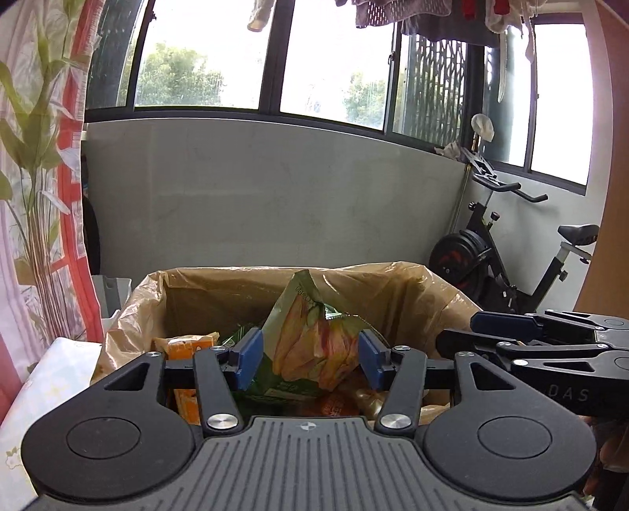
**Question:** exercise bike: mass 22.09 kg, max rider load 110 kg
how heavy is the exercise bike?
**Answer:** 22.09 kg

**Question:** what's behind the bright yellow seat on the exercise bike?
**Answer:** the bike's seat is actually black, and there's a pale wall behind it.

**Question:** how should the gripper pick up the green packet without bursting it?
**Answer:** pinch it gently by an edge

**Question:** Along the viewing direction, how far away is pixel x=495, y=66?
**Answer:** 1.49 m.

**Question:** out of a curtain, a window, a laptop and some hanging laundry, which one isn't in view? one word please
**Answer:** laptop

